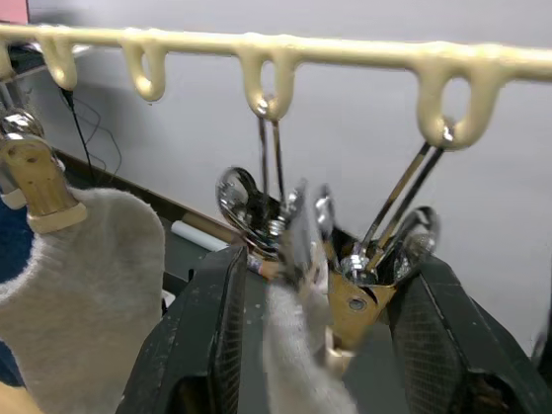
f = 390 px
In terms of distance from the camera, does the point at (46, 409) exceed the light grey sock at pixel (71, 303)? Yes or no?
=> yes
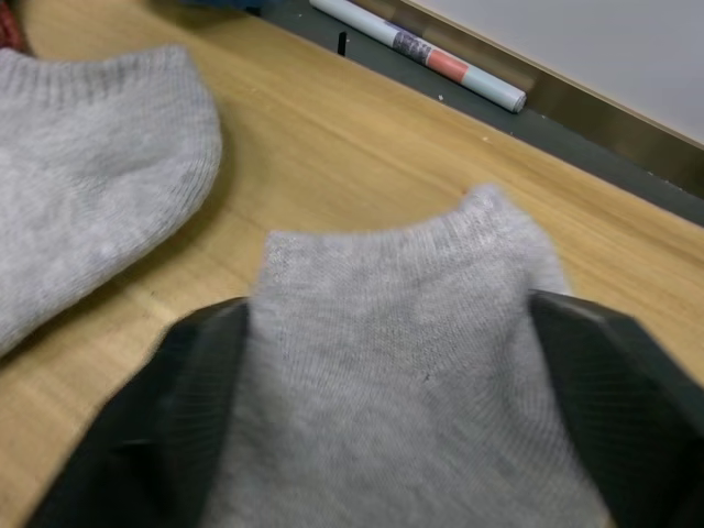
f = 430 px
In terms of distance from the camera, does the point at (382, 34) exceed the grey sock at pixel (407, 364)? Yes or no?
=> yes
